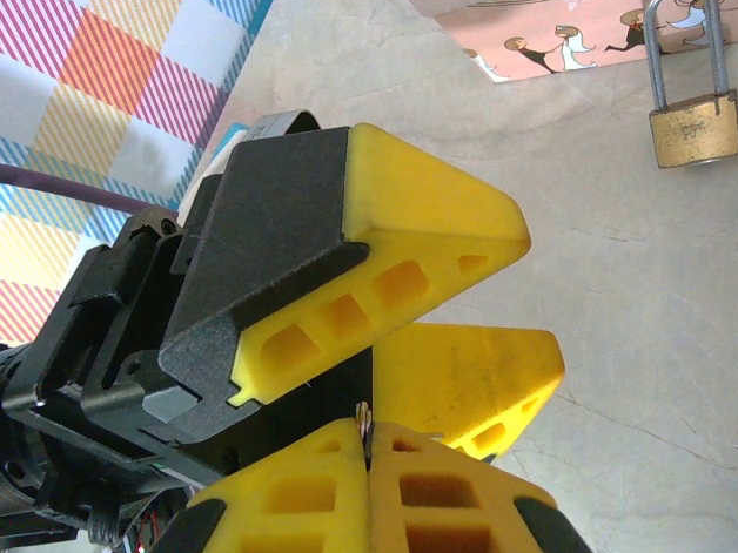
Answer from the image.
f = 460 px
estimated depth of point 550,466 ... 21.7 centimetres.
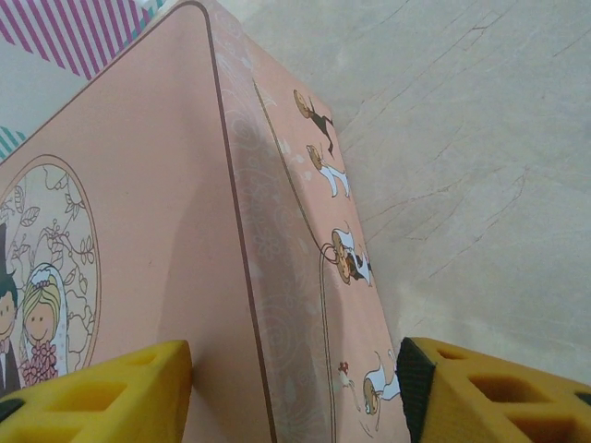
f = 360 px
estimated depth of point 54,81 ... 32.2 centimetres.
